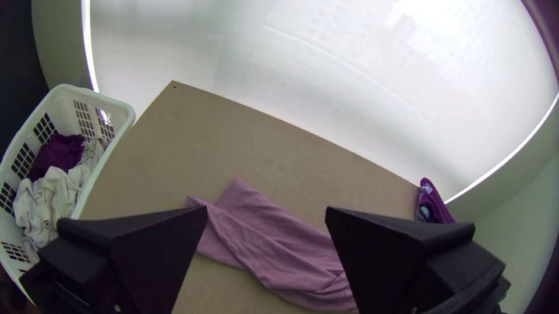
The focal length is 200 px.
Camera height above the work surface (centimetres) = 35.9
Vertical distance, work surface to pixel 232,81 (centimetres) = 4.0
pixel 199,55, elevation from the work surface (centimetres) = 8.9
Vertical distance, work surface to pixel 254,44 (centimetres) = 16.4
